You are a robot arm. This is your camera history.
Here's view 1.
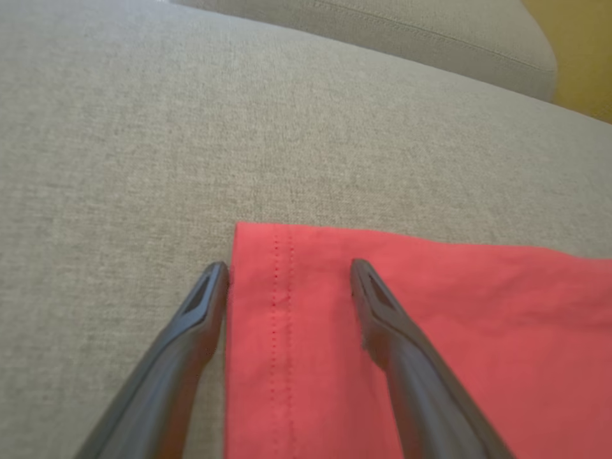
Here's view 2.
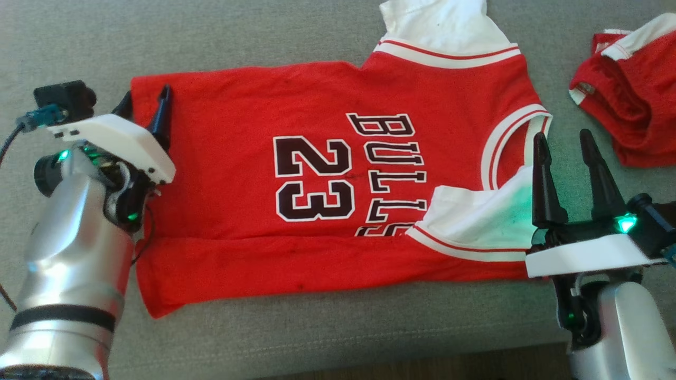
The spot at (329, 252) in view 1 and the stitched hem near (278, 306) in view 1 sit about 27 millimetres from each other.
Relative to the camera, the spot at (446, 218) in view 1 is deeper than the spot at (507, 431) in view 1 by 47 millimetres.
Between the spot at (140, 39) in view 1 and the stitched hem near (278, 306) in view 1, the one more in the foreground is the stitched hem near (278, 306) in view 1.
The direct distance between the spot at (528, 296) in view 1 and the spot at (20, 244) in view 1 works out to 179 millimetres.
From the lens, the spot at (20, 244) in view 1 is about 87 millimetres away.
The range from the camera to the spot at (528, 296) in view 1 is 124 millimetres.
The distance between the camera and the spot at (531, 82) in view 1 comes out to 466 millimetres.
